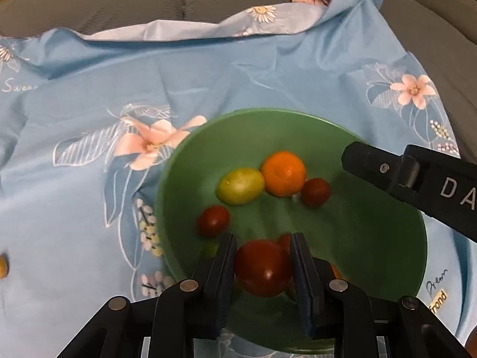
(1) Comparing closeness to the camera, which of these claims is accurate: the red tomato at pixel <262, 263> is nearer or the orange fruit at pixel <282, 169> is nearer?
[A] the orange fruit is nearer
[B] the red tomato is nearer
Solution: [B]
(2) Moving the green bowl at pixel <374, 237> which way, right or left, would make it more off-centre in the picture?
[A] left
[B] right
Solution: [B]
